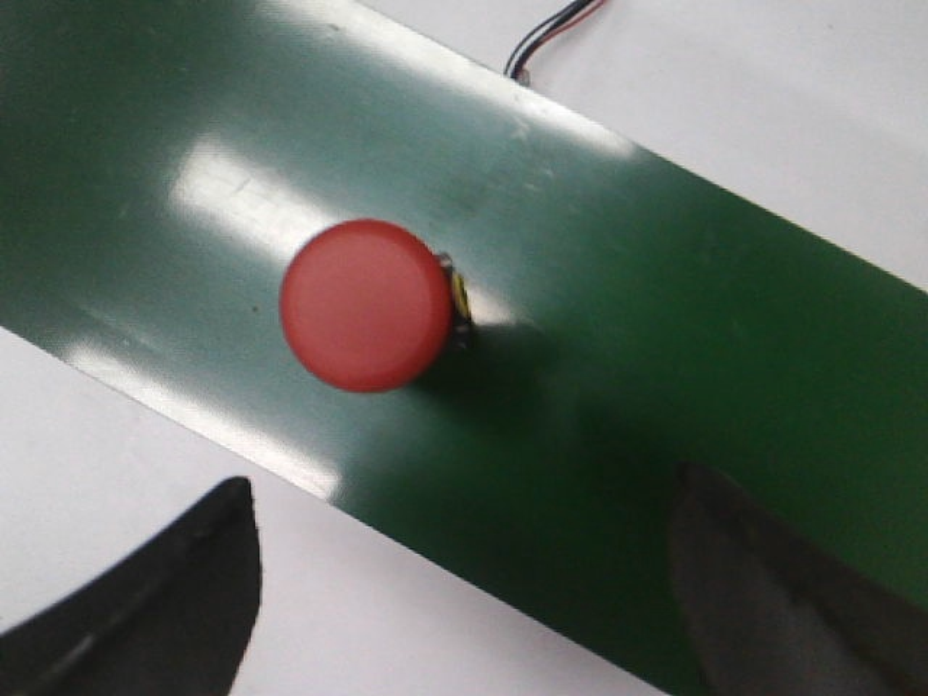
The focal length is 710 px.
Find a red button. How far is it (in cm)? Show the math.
Location: (366, 296)
Edge pixels: (305, 246), (426, 367)
Size in the image = √((426 − 305)² + (367 − 246)²) = 171 px
Real size ≈ 3.2 cm
Distance from the camera = focal length × real size / size in the image = 710 × 3.2 / 171 = 13.3 cm
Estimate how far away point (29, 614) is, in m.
0.30
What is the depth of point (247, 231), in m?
0.23
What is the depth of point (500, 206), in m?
0.23
